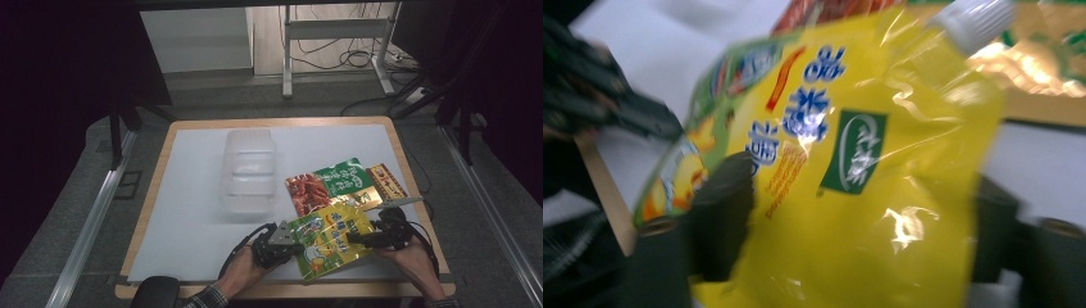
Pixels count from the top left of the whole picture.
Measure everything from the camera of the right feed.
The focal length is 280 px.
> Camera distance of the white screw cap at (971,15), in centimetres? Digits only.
10.5
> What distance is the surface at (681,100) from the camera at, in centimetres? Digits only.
22.6
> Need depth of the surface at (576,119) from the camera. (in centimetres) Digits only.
17.4
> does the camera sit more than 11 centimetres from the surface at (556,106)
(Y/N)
Y
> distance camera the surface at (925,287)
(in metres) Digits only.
0.065
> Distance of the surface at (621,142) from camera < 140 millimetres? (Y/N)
N
